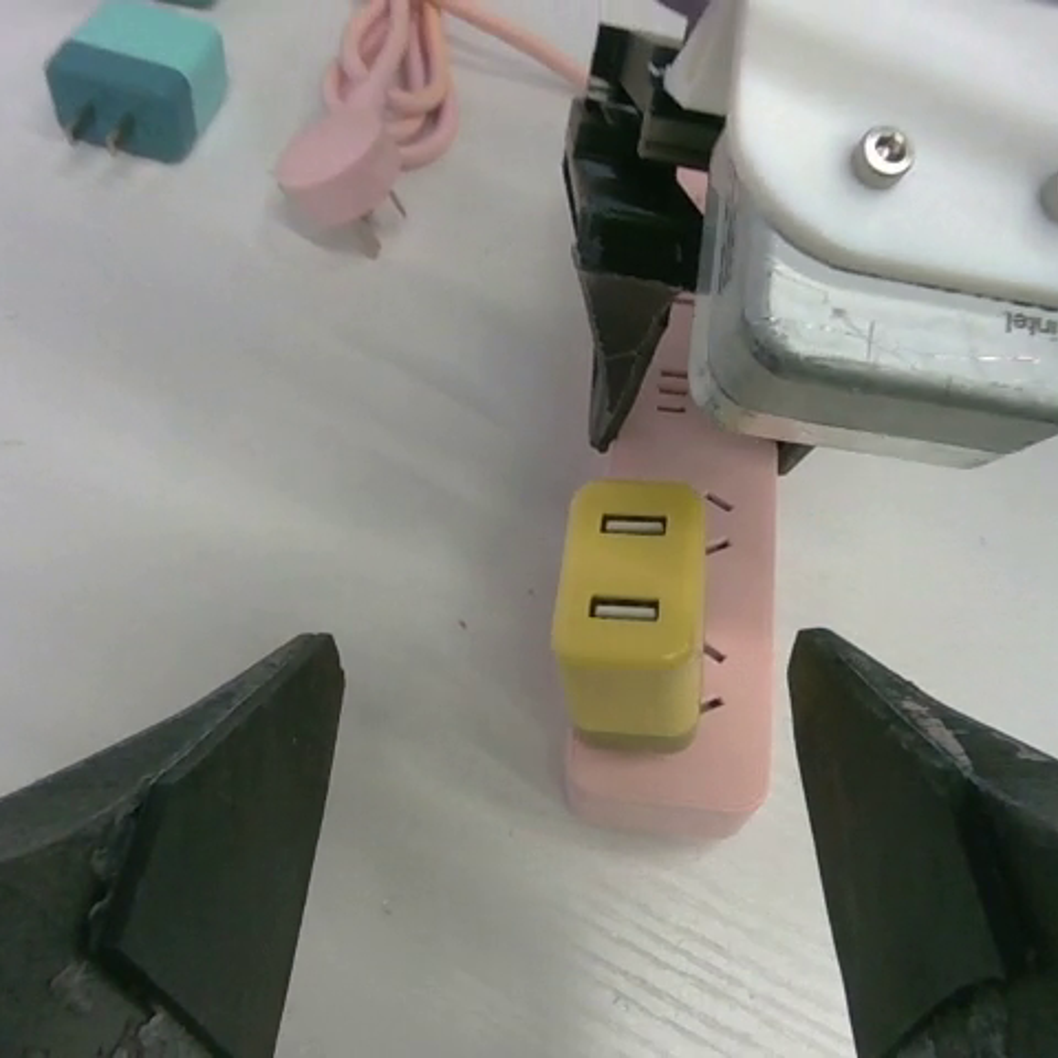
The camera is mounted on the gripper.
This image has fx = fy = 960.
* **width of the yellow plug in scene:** 1 in
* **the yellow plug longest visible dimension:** 2 in
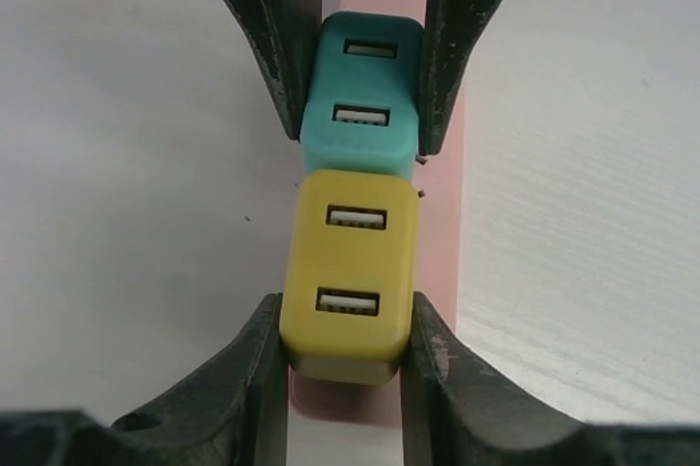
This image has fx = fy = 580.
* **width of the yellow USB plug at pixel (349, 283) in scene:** 1 in
